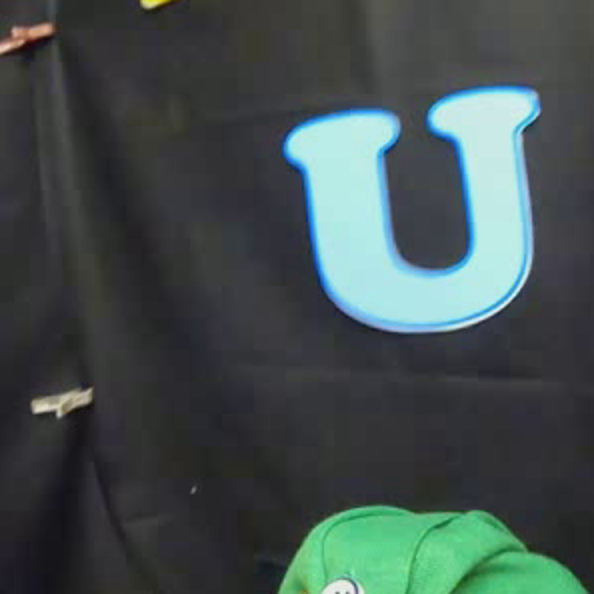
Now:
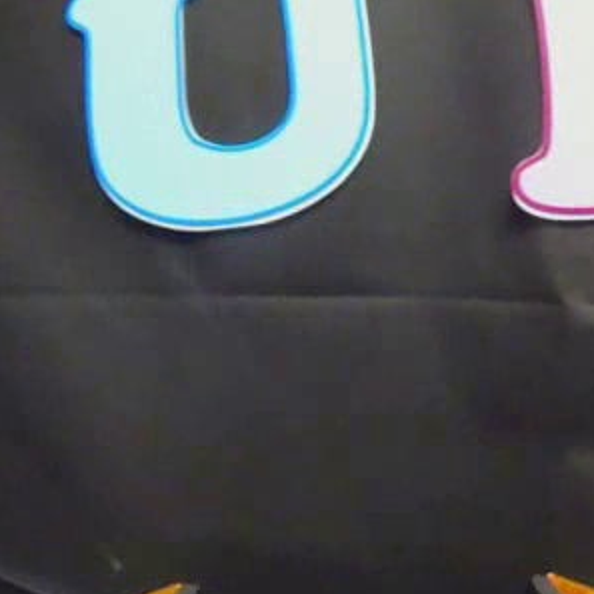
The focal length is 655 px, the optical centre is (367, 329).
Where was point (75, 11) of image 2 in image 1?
[291, 148]
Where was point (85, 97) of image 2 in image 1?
[310, 223]
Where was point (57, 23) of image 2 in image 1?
[277, 156]
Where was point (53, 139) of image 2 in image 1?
[283, 249]
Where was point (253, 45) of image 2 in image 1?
[439, 194]
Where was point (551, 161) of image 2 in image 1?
out of view
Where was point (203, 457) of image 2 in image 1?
[404, 483]
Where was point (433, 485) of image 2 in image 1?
[565, 508]
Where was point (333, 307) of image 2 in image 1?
[502, 388]
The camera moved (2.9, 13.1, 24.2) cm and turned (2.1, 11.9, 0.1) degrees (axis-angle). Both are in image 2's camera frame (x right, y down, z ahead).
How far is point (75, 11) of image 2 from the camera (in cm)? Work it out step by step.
In image 1: (291, 148)
Lens distortion: too large to triangulate
Depth ≈ 55.4 cm
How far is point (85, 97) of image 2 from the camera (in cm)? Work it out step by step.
In image 1: (310, 223)
Lens distortion: too large to triangulate
Depth ≈ 56.6 cm
